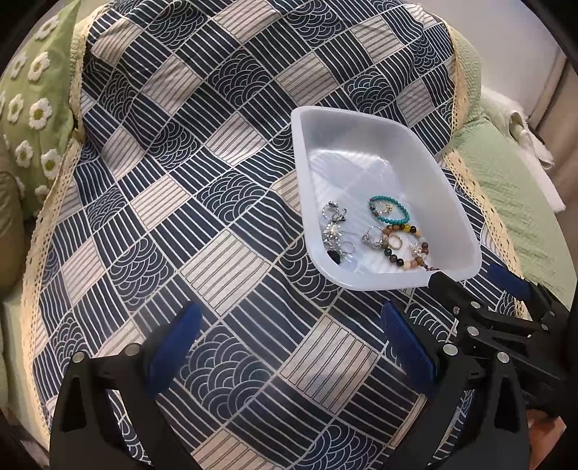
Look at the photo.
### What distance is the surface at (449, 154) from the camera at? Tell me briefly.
The camera depth at the surface at (449, 154) is 13.4 inches.

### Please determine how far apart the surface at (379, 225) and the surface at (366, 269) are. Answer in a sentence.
The distance of the surface at (379, 225) from the surface at (366, 269) is about 2.7 inches.

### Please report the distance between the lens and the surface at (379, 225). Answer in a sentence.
The surface at (379, 225) has a depth from the camera of 10.9 inches.

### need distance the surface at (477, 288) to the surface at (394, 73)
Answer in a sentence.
The actual distance between the surface at (477, 288) and the surface at (394, 73) is close to 14.2 inches.

